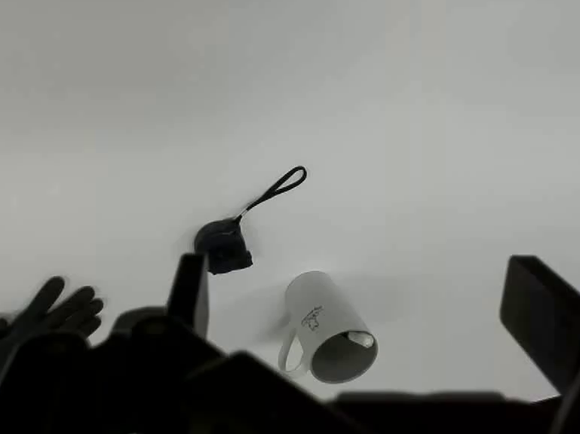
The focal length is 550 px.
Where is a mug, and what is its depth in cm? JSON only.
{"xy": [338, 341], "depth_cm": 68.5}
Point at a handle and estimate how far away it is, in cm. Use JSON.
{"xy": [284, 353], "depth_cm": 70.6}
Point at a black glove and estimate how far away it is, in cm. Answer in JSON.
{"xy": [73, 317], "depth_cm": 66.9}
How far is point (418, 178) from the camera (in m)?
0.70
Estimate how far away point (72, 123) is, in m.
0.56
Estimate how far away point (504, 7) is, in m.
0.62
